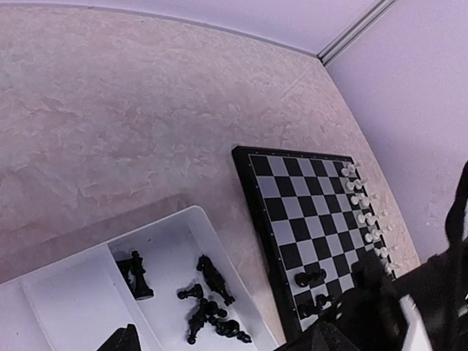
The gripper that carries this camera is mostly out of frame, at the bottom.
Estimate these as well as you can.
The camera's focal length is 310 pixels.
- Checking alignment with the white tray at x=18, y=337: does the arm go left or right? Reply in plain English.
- Relative to the gripper, the white tray at x=18, y=337 is on the left.
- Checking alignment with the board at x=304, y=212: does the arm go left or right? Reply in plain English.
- Relative to the gripper, the board at x=304, y=212 is on the right.
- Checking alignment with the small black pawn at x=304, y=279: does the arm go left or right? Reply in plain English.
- Relative to the gripper, the small black pawn at x=304, y=279 is on the right.
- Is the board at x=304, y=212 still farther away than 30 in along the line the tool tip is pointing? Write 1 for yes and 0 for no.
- 0
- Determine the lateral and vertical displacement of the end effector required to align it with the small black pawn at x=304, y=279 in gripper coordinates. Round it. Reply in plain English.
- Aligning the claw with the small black pawn at x=304, y=279 in the gripper's frame takes 10 cm to the right and 16 cm down.
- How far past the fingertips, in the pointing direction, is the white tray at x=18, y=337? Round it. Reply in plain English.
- Depth-wise, along the approach, the white tray at x=18, y=337 lies in front of the fingers by 6 cm.
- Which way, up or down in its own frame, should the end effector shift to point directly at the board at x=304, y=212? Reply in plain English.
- In the gripper frame, pointing straight at the board at x=304, y=212 requires the gripper to move down.
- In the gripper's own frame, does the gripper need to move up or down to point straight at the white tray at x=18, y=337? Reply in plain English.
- In the end effector's frame, pointing straight at the white tray at x=18, y=337 requires the gripper to move down.
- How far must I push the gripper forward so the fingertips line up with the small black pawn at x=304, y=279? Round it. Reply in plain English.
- Projected onto the approach axis, the distance from the fingertips to the small black pawn at x=304, y=279 comes to 21 cm.
